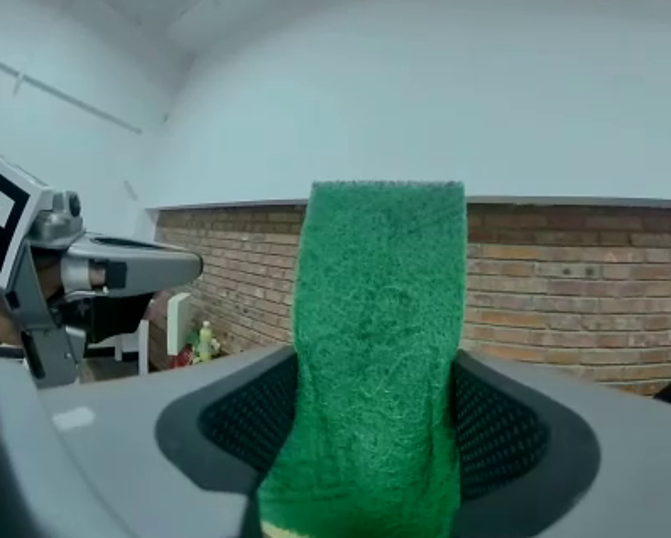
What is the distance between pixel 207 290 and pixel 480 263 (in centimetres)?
159.9

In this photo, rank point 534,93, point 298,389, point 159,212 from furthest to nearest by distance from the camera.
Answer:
point 159,212
point 534,93
point 298,389

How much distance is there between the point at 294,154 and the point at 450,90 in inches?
28.77

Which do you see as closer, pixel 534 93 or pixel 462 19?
pixel 534 93

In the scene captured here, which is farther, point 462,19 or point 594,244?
point 462,19

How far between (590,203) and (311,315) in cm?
94.4

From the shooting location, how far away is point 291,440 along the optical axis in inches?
3.67

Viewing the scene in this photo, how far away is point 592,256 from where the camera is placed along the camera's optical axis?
60.0 centimetres

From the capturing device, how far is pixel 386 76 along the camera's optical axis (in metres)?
0.886

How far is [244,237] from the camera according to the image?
1473 mm

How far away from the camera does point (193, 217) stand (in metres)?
1.837

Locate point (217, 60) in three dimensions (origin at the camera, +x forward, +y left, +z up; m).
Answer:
(1.741, 1.114, 1.751)

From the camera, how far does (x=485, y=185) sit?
2.249ft

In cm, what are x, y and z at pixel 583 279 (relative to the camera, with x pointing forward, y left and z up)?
(61.7, -81.2, -6.7)

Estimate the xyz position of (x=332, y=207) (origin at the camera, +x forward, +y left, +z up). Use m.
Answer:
(0.102, 0.002, 0.025)

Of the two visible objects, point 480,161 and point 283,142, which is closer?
point 480,161

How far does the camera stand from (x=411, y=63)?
82.6 centimetres

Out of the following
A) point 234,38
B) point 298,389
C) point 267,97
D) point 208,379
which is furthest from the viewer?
point 234,38

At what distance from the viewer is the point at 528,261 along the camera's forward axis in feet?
2.372

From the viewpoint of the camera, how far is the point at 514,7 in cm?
57.2

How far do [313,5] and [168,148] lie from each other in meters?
1.669

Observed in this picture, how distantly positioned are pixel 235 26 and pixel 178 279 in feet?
8.980
